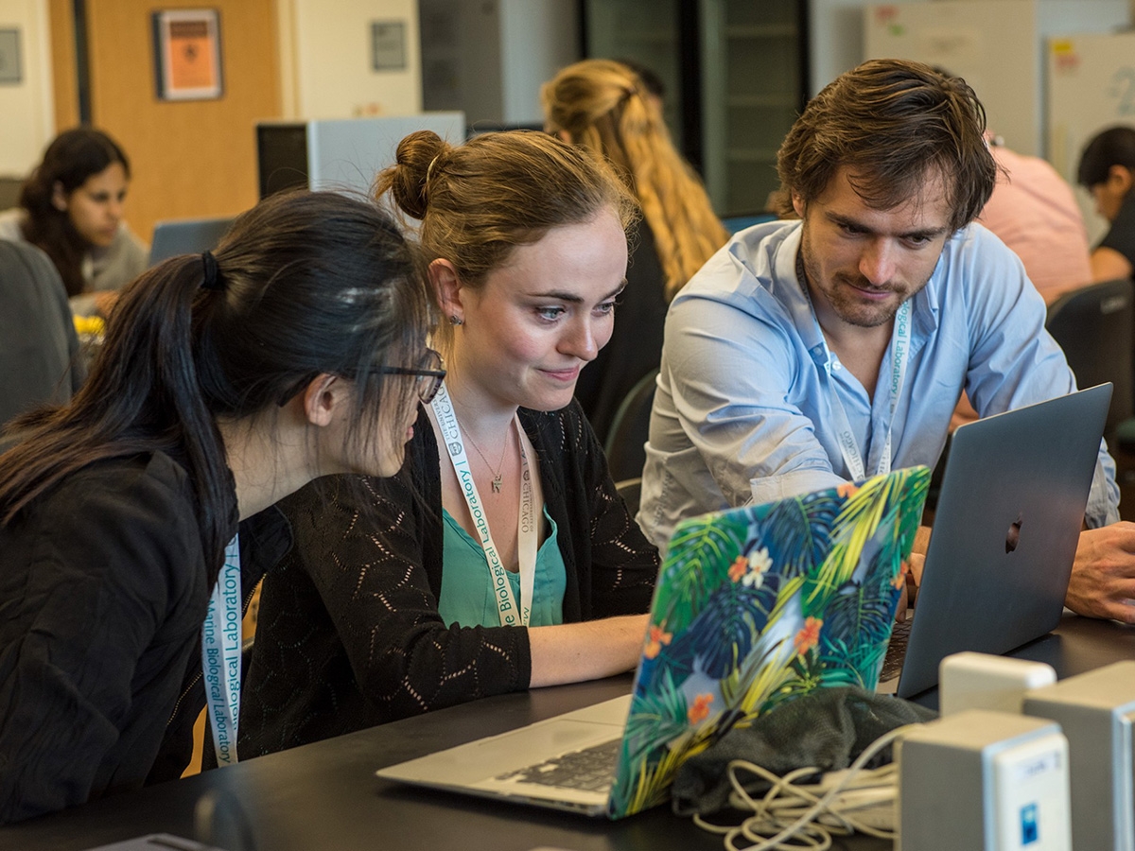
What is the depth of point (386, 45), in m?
6.31
